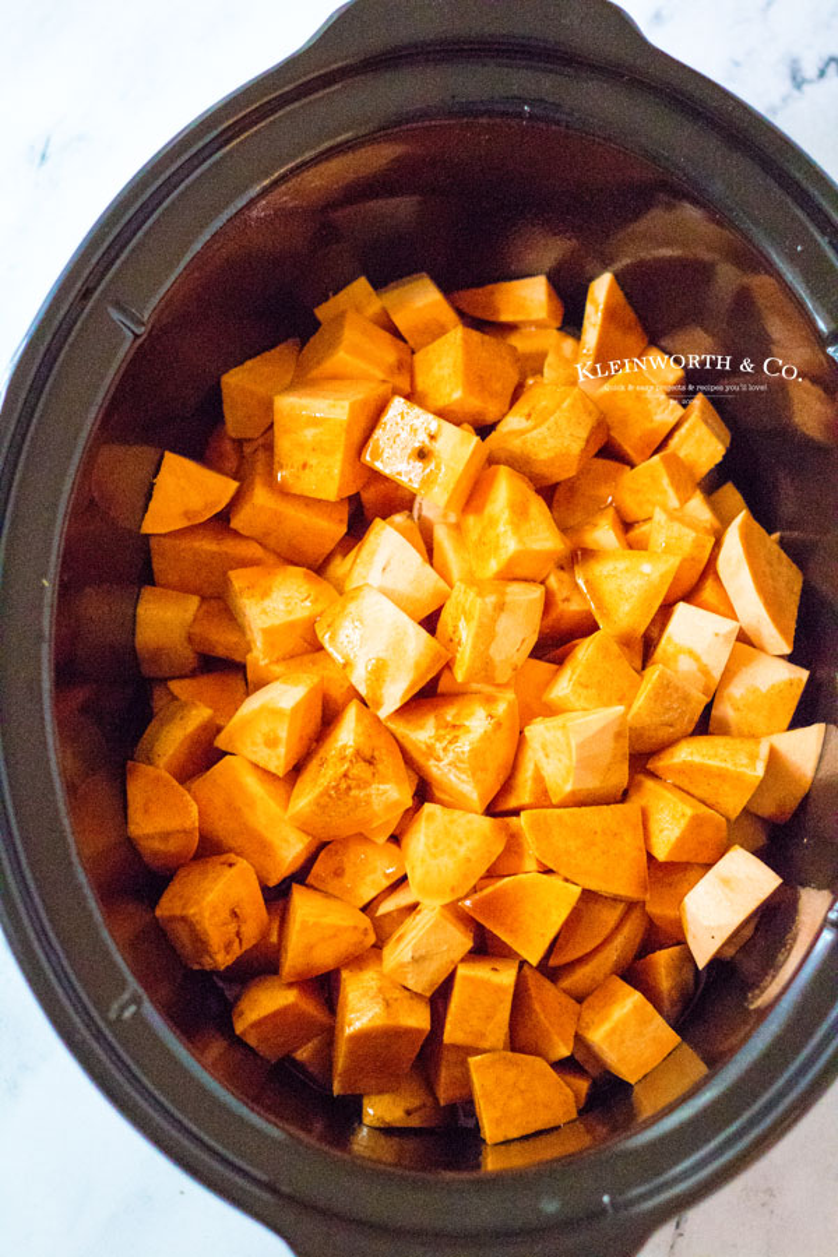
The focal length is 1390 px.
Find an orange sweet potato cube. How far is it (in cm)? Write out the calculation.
Location: (375, 1028)
Endpoints: (370, 1091), (379, 958)
Apparent size = √((379 − 370)² + (1091 − 958)²) = 133 px
Real size ≈ 3.5 cm
Distance = focal length × real size ÷ apparent size = 1390 × 3.5 ÷ 133 = 36.6 cm
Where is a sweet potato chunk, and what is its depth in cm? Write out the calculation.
Location: (351, 778)
Endpoints: (319, 837), (381, 724)
Apparent size = √((381 − 319)² + (837 − 724)²) = 129 px
Real size ≈ 3.5 cm
Distance = focal length × real size ÷ apparent size = 1390 × 3.5 ÷ 129 = 37.7 cm
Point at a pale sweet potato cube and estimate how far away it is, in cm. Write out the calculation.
Location: (760, 584)
Endpoints: (738, 516), (784, 654)
Apparent size = √((784 − 738)² + (654 − 516)²) = 145 px
Real size ≈ 4.1 cm
Distance = focal length × real size ÷ apparent size = 1390 × 4.1 ÷ 145 = 39.3 cm
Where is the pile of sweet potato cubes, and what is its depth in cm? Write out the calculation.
Location: (462, 700)
Endpoints: (462, 295), (490, 1140)
Apparent size = √((490 − 462)² + (1140 − 295)²) = 845 px
Real size ≈ 23.4 cm
Distance = focal length × real size ÷ apparent size = 1390 × 23.4 ÷ 845 = 38.5 cm
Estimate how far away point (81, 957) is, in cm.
33.1
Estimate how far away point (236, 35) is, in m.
0.443
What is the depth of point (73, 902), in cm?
33.2
